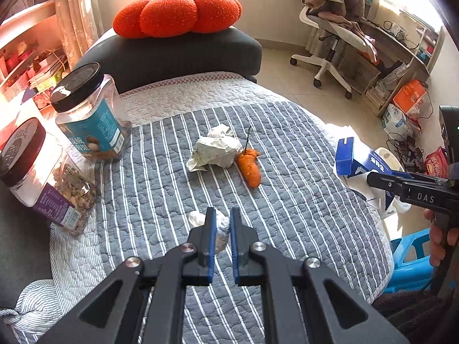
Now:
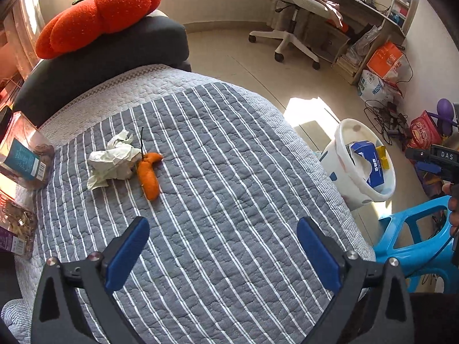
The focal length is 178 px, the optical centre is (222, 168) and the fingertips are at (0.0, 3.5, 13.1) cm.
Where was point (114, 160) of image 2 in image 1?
[226, 148]
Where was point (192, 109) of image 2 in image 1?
[276, 120]
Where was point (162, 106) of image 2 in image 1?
[251, 112]
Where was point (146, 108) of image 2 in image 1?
[238, 110]
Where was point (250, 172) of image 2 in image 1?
[321, 177]
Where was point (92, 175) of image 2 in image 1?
[191, 158]
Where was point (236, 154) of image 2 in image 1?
[311, 162]
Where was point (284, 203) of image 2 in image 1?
[342, 203]
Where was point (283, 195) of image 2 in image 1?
[341, 197]
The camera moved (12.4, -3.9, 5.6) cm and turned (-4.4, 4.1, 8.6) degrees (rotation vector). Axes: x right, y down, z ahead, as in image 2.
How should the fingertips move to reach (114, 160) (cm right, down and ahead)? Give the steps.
In image 1: (226, 148)
Lens distortion: too large to triangulate
Depth ≈ 20.2 cm
Right of the camera ≈ -14.2 cm
Down from the camera ≈ -1.1 cm
From the fingertips = (right, down, depth) − fingertips = (-14.2, -1.1, 20.2) − (0.0, 3.5, 13.1) = (-14.2, -4.6, 7.1) cm
Between the fingers? no
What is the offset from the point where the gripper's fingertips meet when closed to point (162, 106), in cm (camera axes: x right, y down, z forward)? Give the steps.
In image 1: (251, 112)
Lens distortion: too large to triangulate
Depth ≈ 29.3 cm
Right of the camera ≈ -10.8 cm
Down from the camera ≈ -11.3 cm
From the fingertips = (right, down, depth) − fingertips = (-10.8, -11.3, 29.3) − (0.0, 3.5, 13.1) = (-10.8, -14.8, 16.2) cm
Between the fingers? no
